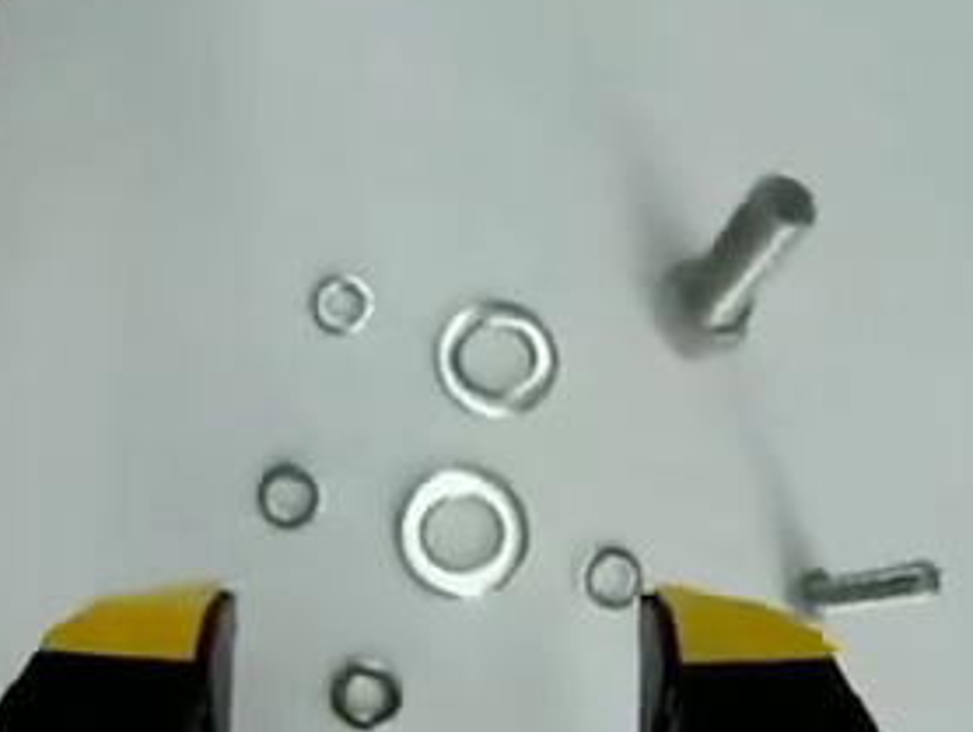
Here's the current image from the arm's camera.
Input: will need to grip the washer at (463, 530), how wide is it
[A] 58 millimetres [B] 35 millimetres [C] 96 millimetres [D] 21 millimetres
Output: [B]
Input: camera to the washer at (463, 530) distance pls
[A] 346 millimetres [B] 190 millimetres
Output: [B]
